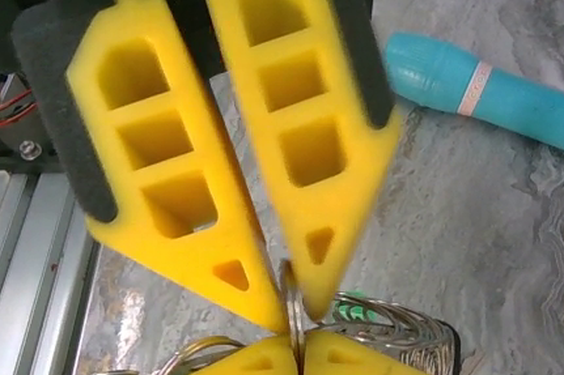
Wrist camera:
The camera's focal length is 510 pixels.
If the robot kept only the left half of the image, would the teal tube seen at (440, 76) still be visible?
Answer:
no
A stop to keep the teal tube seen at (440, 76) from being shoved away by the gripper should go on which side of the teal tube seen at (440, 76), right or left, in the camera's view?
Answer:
right
